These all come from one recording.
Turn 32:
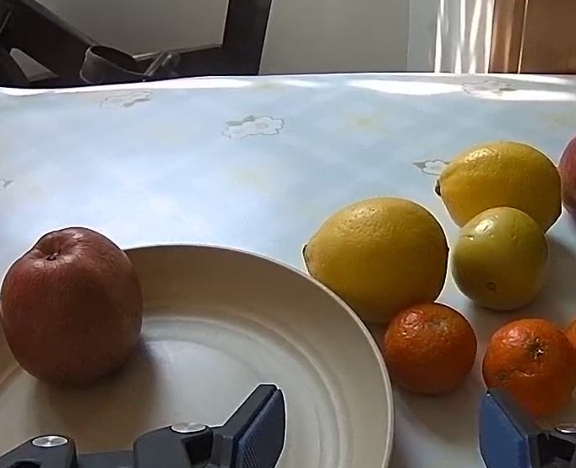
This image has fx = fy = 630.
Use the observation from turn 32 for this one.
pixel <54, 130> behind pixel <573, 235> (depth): 0.16 m
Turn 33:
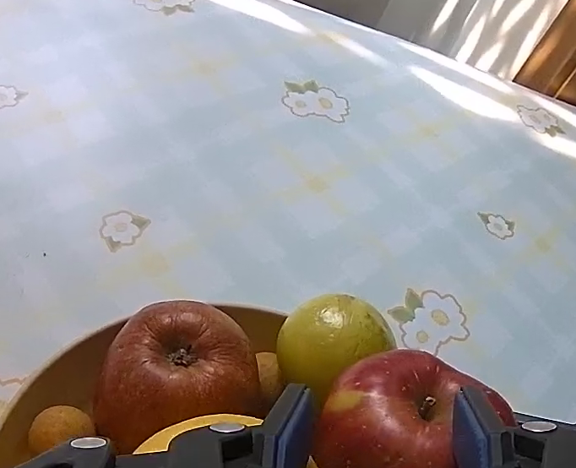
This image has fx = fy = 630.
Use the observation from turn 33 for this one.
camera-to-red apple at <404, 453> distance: 0.15 m
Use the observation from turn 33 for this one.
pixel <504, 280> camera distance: 0.35 m
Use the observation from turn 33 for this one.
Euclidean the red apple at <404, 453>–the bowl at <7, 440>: 0.14 m
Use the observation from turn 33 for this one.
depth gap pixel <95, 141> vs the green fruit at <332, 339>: 0.10 m
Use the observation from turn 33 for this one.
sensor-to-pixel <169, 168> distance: 0.33 m
